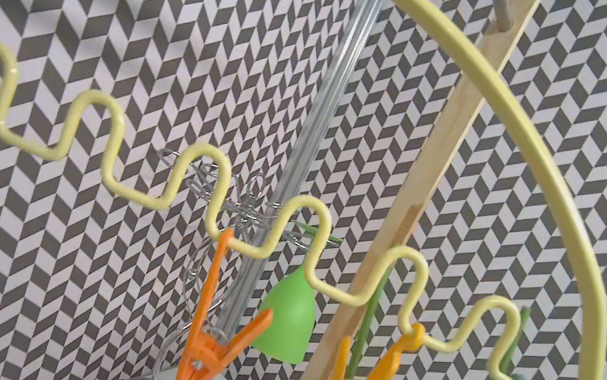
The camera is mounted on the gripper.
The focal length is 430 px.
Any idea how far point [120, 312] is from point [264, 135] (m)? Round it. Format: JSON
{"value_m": 0.33}
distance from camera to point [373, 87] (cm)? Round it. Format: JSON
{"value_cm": 75}
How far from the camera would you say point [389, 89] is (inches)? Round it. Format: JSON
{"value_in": 29}
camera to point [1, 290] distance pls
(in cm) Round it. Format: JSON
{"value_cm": 41}
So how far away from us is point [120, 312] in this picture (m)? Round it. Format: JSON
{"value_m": 0.57}
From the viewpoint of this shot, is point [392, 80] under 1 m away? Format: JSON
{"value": true}
